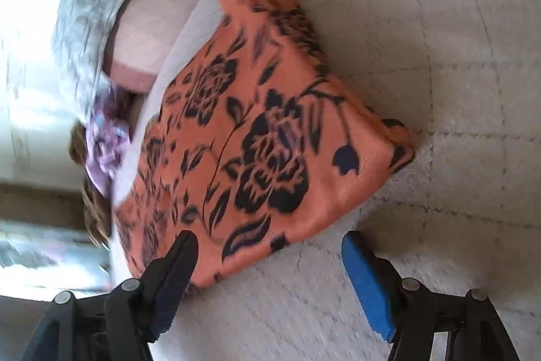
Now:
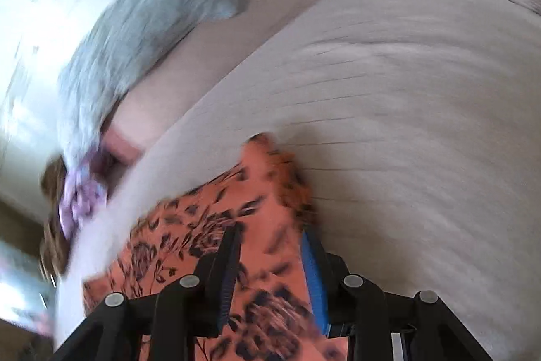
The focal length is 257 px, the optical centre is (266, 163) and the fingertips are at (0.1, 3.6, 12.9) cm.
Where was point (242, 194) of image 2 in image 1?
[229, 35]
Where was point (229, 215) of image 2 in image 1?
[219, 60]
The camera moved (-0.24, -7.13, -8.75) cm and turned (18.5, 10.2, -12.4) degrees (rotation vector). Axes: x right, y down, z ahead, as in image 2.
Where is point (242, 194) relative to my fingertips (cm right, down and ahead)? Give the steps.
Same point in image 1: (229, 35)
Lens distortion: too large to triangulate
Depth ≈ 28.5 cm
Right of the camera = (x − centre x) × depth / focal length = (242 − 266) × 28.5 / 257 = -2.7 cm
Down from the camera = (y − centre y) × depth / focal length = (194 − 163) × 28.5 / 257 = 3.4 cm
From the fingertips = (right, down, depth) − fingertips = (-2.7, 3.4, 28.5) − (0.1, 3.6, 12.9) = (-2.8, -0.2, 15.6) cm
Is that point where the fingertips would close? no
